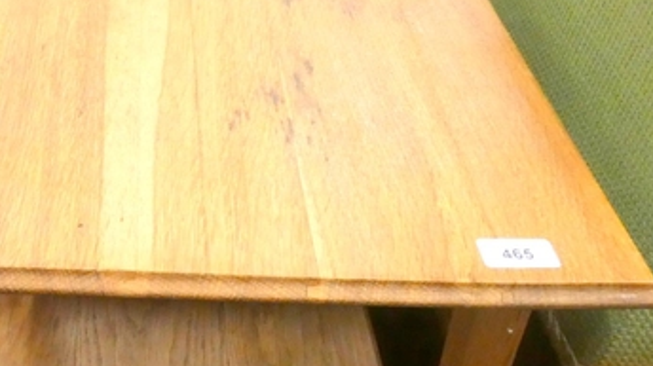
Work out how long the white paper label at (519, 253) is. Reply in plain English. That's around 4.1 cm.
